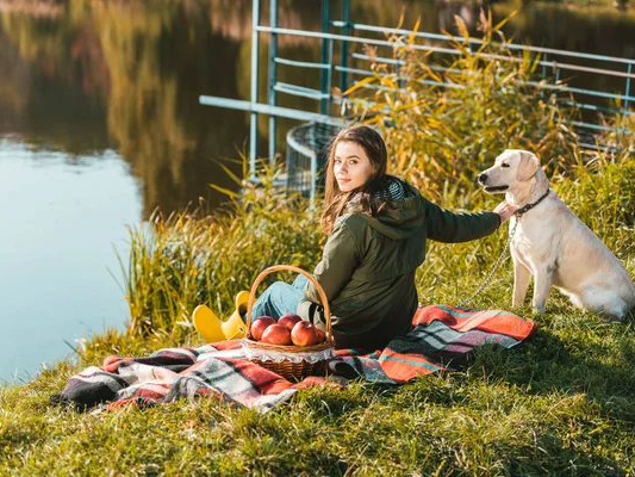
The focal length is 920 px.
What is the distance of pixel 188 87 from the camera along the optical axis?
1849 centimetres

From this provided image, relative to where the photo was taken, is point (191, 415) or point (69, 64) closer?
point (191, 415)

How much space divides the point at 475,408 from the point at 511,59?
4.22 metres

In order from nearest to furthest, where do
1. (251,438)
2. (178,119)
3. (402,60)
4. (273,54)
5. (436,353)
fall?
(251,438) < (436,353) < (402,60) < (273,54) < (178,119)

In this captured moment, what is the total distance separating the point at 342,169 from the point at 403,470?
4.50ft

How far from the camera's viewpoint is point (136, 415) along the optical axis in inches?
130

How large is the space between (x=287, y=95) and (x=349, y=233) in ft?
48.4

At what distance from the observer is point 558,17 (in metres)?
27.3

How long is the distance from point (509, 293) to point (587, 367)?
1.15 meters

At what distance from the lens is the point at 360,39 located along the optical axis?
764 cm

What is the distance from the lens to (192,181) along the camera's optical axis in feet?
41.1

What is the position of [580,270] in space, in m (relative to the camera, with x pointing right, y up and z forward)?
(1.22, -0.15, 4.27)

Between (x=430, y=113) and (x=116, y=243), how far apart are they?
4290 millimetres

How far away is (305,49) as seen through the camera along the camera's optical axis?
21.8 meters

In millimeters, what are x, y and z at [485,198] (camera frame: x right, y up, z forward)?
(1192, 283, 6510)

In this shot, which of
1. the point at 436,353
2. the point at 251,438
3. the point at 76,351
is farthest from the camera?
the point at 76,351

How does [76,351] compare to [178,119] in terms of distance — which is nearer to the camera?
[76,351]

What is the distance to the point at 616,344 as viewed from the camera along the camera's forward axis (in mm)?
4065

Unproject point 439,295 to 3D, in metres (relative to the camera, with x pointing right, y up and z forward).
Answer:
(0.69, -0.32, 5.21)

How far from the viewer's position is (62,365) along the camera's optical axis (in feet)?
18.2

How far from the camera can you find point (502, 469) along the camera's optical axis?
9.94 feet

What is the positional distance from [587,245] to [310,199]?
11.3 ft
